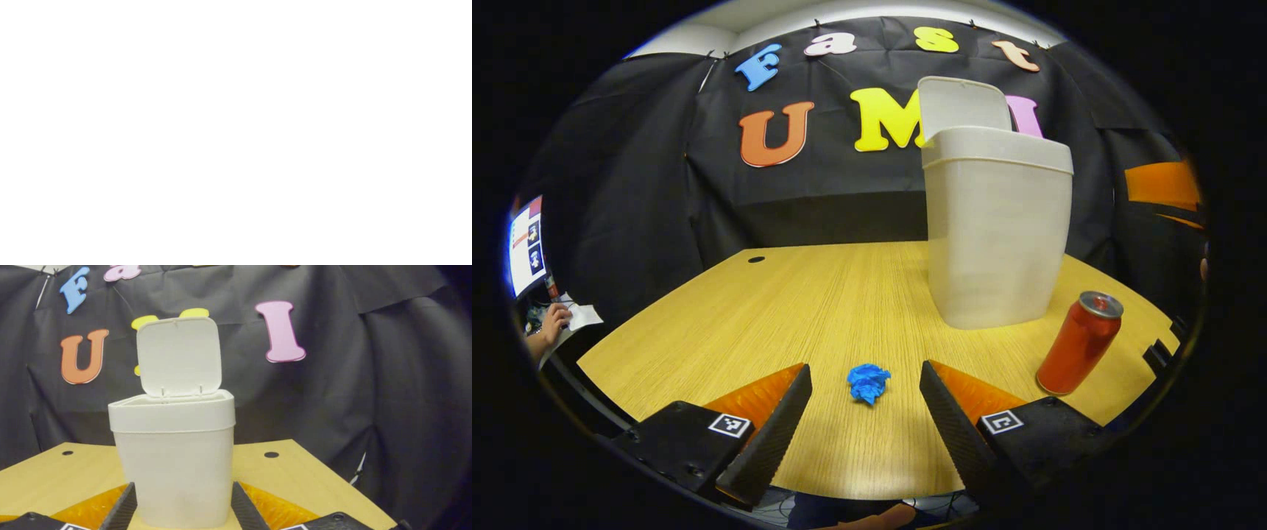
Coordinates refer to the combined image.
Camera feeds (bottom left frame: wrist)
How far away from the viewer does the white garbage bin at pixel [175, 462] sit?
26.7 centimetres.
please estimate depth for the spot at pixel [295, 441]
83.4 centimetres.
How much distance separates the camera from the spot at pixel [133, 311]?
74.8 centimetres.
